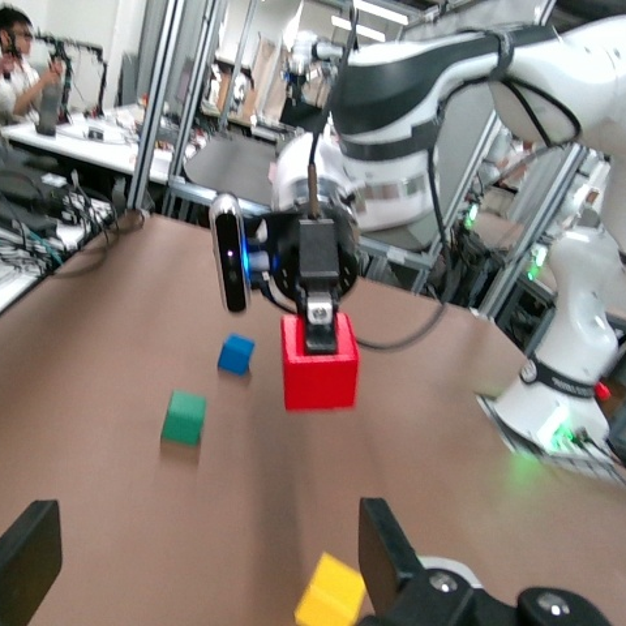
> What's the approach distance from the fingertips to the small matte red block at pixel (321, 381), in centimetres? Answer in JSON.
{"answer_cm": 27.5}
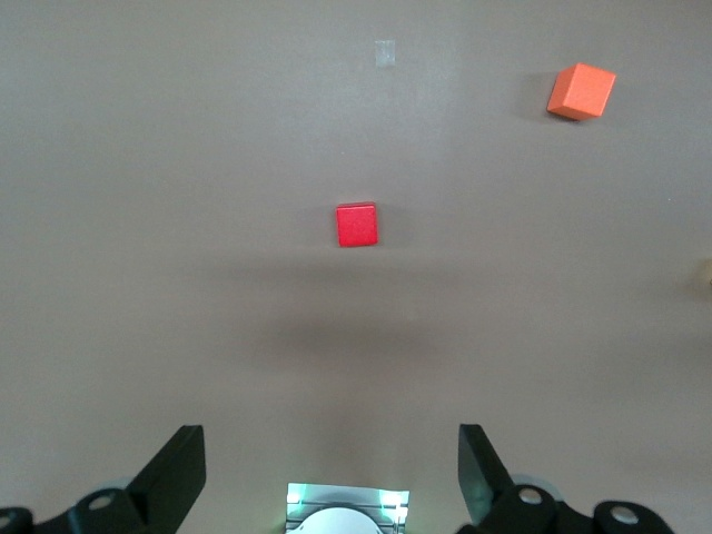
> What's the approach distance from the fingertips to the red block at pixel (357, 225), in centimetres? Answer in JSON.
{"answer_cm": 38.7}
